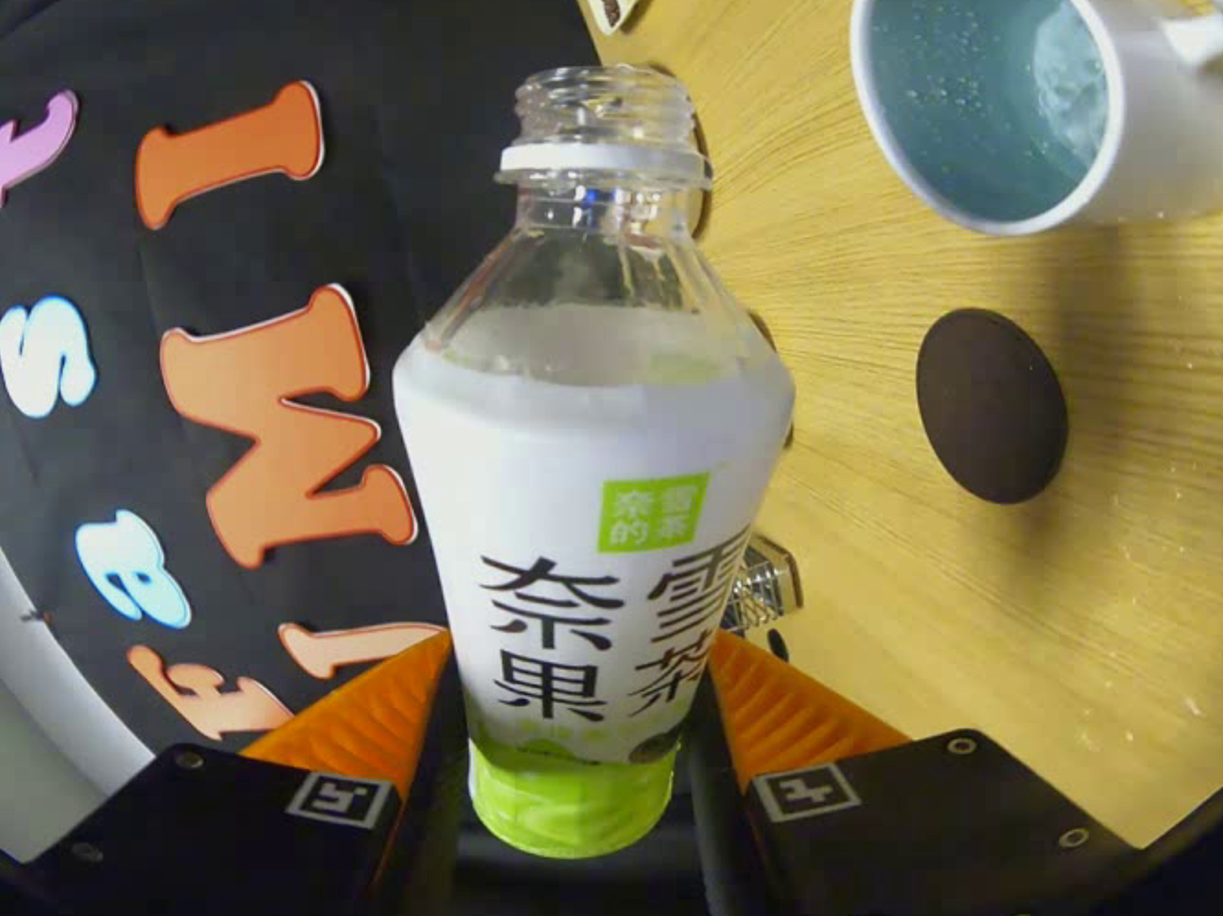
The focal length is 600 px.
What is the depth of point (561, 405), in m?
0.07
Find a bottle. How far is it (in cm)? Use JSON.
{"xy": [596, 394], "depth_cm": 6.9}
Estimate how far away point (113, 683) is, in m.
0.82
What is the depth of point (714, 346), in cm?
7.6
